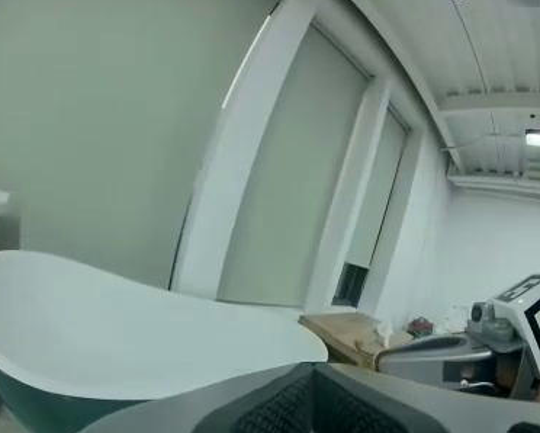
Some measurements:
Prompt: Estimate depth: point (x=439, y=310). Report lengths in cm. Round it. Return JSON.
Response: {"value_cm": 233}

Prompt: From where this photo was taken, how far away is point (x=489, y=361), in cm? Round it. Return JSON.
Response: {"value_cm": 10}

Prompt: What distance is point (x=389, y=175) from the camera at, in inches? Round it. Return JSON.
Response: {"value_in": 83}

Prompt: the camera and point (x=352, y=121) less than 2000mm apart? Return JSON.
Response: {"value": true}

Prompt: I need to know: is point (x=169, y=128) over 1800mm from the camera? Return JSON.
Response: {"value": false}

